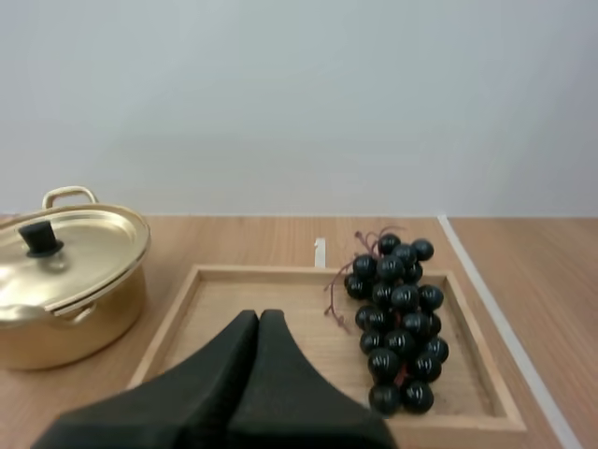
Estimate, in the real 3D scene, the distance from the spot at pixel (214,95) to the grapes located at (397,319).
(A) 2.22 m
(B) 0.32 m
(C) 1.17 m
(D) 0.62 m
B

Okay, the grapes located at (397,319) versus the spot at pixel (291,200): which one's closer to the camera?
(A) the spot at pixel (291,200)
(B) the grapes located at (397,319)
B

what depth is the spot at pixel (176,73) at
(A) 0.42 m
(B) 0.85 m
A

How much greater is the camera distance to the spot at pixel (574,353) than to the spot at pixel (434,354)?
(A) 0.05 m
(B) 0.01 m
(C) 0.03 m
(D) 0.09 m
A

